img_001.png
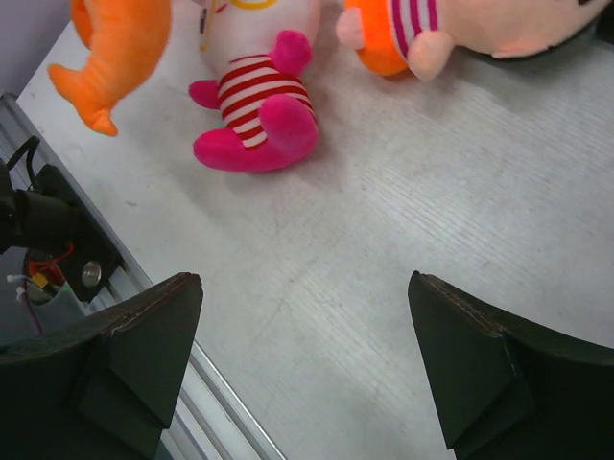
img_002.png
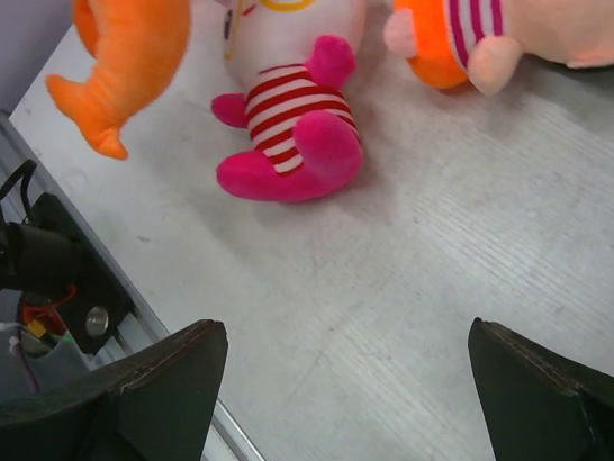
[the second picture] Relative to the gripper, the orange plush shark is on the left.
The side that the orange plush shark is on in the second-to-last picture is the left.
